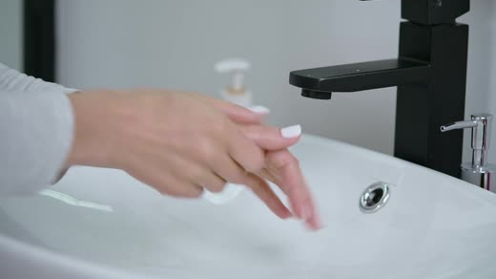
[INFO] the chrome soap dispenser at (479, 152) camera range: 1.27 m
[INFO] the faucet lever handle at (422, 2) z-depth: 1.26 m
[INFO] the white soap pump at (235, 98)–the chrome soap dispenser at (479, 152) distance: 0.32 m
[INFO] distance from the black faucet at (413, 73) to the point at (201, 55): 0.47 m
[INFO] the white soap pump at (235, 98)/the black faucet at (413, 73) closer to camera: the black faucet
